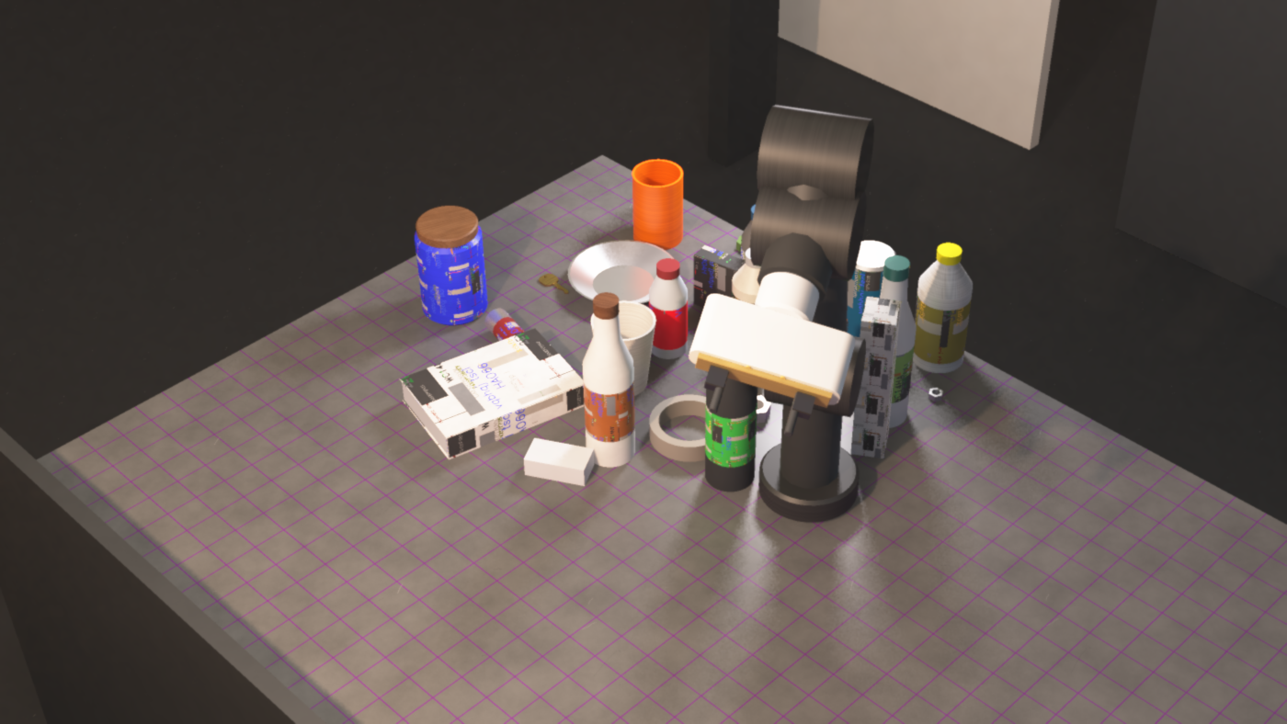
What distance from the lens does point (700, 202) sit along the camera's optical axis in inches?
149.24

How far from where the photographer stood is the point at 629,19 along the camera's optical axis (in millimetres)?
4421

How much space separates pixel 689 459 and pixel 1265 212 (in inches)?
67.80

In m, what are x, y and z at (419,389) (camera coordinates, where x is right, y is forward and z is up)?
(-0.279, 2.233, -0.034)

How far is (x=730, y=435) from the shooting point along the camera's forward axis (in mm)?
2075

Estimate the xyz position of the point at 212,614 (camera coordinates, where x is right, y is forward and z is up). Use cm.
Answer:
(-47.9, 198.9, -28.1)

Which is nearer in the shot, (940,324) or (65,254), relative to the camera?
(940,324)

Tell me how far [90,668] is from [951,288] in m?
1.138

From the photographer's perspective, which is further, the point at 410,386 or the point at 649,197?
the point at 649,197

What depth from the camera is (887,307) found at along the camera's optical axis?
6.796ft

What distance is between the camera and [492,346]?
2.297 m

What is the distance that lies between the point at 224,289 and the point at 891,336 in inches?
74.32

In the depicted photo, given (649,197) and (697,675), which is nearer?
(697,675)

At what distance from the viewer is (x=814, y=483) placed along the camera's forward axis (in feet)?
6.823

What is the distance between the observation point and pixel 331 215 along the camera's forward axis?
3771 mm

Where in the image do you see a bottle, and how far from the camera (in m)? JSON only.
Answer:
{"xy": [609, 388], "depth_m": 2.091}

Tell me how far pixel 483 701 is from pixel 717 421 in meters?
0.426

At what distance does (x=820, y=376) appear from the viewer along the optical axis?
1684 mm
